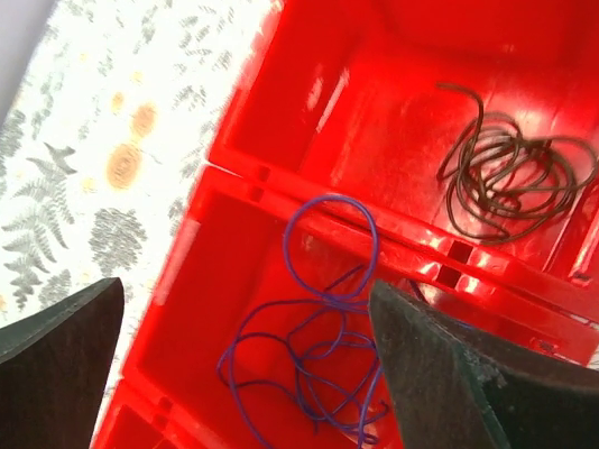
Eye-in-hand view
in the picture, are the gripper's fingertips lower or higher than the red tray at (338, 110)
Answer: lower
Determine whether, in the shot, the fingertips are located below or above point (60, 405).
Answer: above
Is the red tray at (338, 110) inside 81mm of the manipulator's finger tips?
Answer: nope
